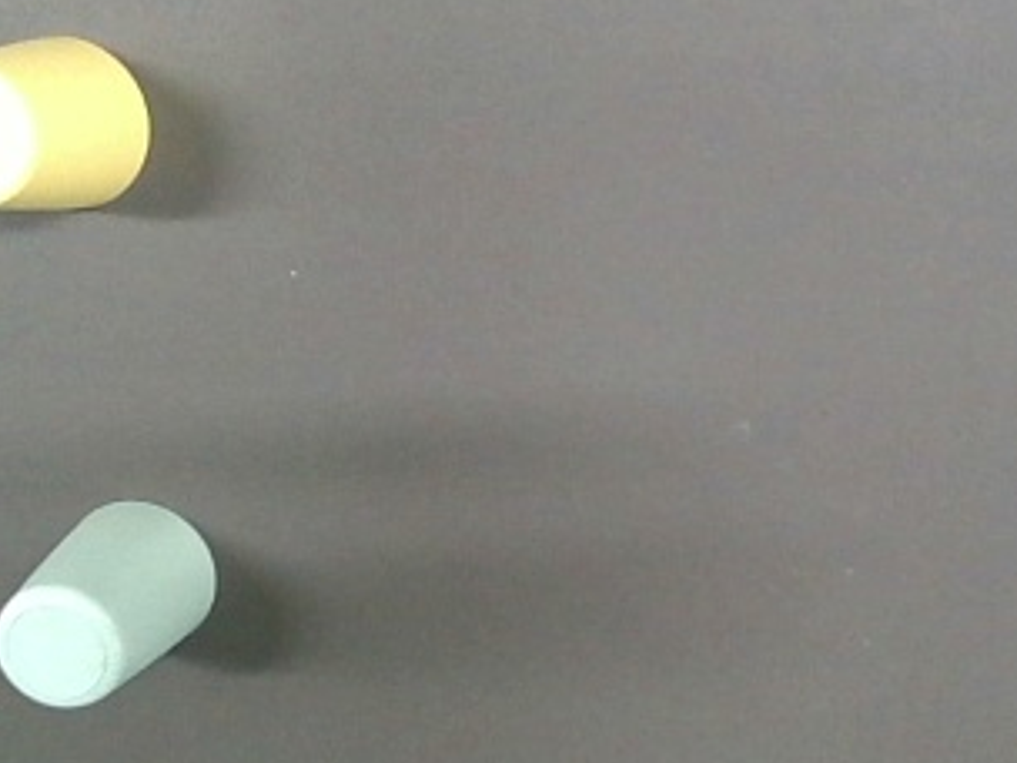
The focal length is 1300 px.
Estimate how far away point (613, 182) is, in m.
0.57
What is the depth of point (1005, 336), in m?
0.58
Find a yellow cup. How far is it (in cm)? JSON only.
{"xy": [31, 125], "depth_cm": 49.8}
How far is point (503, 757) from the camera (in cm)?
64.4
